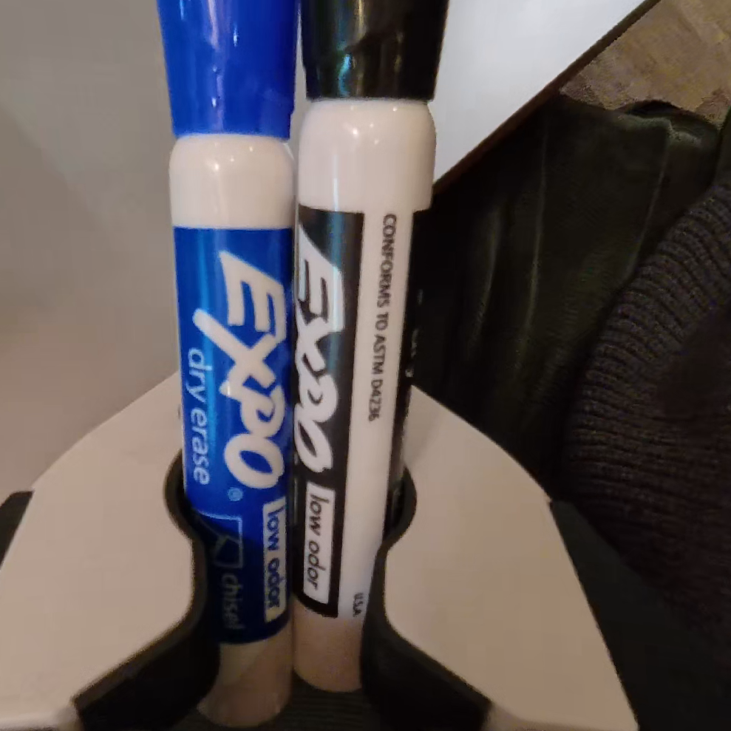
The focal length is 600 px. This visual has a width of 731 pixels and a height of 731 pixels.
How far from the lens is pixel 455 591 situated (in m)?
0.077

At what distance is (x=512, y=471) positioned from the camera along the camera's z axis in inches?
3.98

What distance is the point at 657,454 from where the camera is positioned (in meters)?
0.207

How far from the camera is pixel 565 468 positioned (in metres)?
0.230

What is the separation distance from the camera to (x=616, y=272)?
11.57 inches

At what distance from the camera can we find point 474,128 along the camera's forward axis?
21.4 centimetres

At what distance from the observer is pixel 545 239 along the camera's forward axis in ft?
0.991

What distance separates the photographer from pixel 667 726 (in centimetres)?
6.3
